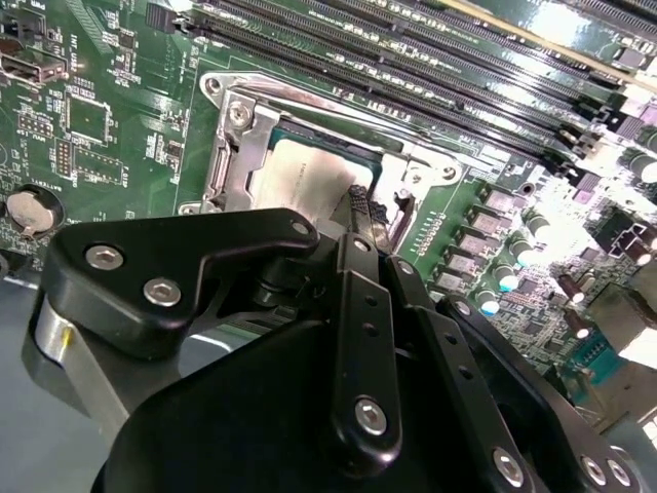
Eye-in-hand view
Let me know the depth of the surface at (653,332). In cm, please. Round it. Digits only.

15

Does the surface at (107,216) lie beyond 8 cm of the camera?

Yes.

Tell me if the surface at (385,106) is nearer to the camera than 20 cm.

Yes.

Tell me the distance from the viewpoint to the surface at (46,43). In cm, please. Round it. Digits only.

14

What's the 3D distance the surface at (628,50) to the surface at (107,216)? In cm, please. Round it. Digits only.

21

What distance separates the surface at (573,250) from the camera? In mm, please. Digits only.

172

